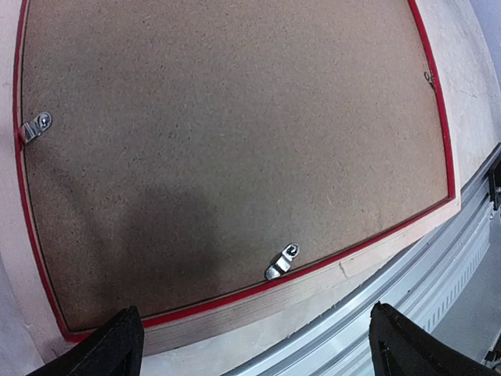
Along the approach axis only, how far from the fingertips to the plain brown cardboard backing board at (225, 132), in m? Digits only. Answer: 0.068
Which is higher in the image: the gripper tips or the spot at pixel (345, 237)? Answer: the spot at pixel (345, 237)
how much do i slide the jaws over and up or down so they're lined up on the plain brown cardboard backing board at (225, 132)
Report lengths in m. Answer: 0.013 to the left / 0.053 up
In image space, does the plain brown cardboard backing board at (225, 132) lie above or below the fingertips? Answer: above
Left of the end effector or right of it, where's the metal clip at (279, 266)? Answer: right
